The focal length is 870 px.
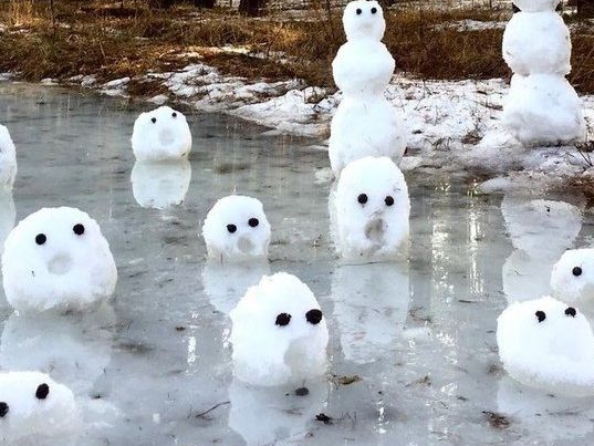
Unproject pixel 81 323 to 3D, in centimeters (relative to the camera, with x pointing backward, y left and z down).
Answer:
(-326, 80, 38)

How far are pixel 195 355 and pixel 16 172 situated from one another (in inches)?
110

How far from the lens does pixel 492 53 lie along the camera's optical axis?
898 centimetres

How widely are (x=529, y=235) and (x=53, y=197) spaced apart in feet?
8.90

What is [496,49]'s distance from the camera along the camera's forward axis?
9.25 m

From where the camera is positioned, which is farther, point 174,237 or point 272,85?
point 272,85

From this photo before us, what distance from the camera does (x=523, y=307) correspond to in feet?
9.20

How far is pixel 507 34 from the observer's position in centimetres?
578

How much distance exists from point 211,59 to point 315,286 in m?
6.88

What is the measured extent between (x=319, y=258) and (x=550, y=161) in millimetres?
2352

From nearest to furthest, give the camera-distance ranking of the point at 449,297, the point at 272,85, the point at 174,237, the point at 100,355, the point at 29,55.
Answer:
1. the point at 100,355
2. the point at 449,297
3. the point at 174,237
4. the point at 272,85
5. the point at 29,55

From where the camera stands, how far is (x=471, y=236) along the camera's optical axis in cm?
435

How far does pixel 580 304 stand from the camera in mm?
3367

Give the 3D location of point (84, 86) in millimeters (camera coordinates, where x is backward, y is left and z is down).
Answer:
(-9824, 2399, -1539)

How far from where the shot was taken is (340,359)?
2.94 metres

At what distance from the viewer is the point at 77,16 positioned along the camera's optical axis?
15481 millimetres

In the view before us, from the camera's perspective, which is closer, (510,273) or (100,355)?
(100,355)

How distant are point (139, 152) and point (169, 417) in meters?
3.67

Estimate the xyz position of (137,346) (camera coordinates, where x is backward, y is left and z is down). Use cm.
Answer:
(-304, 55, 43)

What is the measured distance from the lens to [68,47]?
1172cm

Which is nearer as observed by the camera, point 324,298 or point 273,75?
point 324,298

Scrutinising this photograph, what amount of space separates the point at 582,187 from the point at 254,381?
3160 millimetres

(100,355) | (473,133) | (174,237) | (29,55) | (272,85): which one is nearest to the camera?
(100,355)
